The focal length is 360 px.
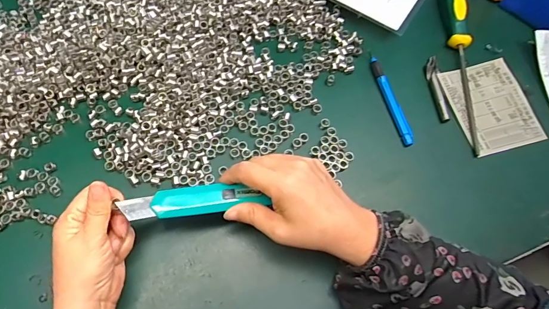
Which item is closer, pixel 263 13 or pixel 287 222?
pixel 287 222

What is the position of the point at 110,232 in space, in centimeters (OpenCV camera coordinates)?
(-14.3, 6.8, 30.8)

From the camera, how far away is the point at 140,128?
15.21 inches

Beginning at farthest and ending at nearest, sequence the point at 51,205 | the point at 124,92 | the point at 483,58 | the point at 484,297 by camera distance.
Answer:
the point at 483,58 > the point at 124,92 > the point at 51,205 > the point at 484,297

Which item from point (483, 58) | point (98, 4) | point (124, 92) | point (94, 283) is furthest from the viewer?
point (483, 58)

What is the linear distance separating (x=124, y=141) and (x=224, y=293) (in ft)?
0.63

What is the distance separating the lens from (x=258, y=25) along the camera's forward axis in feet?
1.53

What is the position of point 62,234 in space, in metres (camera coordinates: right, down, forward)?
(-0.175, 0.066, 0.287)

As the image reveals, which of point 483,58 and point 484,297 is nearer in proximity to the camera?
point 484,297

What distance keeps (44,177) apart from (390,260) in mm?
349

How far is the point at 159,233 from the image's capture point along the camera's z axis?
36.3 cm

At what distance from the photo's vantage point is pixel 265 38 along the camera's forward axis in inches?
18.22

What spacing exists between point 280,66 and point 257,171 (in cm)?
18.8

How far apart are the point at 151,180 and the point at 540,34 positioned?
0.51 metres

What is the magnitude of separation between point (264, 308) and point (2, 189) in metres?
0.29

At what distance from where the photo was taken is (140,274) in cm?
34.5

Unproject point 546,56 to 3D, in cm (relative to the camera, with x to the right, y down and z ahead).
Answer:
(34.0, -12.5, 48.7)

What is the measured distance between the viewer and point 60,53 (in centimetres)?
40.5

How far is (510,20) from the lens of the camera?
0.53 metres

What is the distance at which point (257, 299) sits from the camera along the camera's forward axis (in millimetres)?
353

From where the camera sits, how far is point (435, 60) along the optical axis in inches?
18.56

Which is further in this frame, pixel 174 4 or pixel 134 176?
pixel 174 4

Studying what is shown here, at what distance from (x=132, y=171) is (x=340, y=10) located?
0.34m
